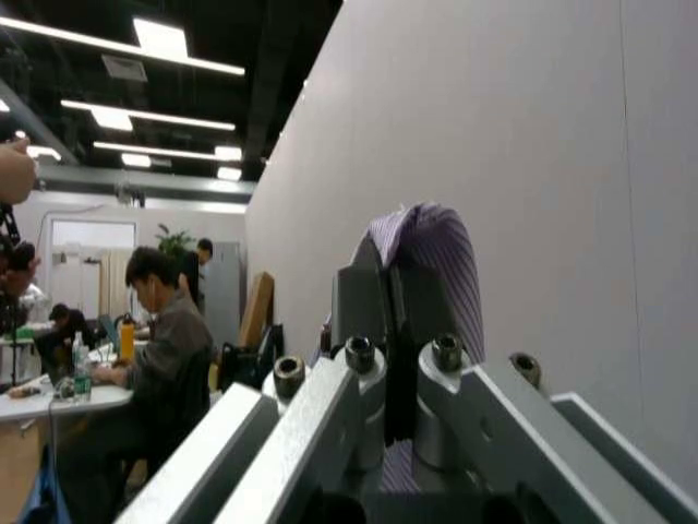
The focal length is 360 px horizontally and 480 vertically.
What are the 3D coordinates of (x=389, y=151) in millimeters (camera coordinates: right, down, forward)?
(158, -305, 1318)

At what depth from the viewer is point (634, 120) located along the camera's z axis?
0.546 metres

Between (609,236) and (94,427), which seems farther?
(94,427)

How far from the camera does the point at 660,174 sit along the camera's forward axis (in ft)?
1.682

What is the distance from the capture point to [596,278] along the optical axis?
59.5 centimetres

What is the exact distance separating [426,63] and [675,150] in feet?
2.350

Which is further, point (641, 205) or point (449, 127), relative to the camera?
point (449, 127)

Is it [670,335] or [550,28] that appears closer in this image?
[670,335]

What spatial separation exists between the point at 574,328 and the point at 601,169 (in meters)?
0.208

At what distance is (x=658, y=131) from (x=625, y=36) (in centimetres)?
13.7

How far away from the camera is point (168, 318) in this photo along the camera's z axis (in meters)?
1.799

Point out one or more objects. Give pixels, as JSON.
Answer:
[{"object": "black ceiling", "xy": [283, 32]}]

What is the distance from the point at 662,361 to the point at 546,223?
0.806 ft

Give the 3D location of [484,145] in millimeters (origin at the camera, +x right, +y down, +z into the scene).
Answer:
(329, -207, 850)

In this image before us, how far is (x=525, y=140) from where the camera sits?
28.88 inches

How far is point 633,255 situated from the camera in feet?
1.786

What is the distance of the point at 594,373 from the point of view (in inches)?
23.50

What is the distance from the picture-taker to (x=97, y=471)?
1.758 meters
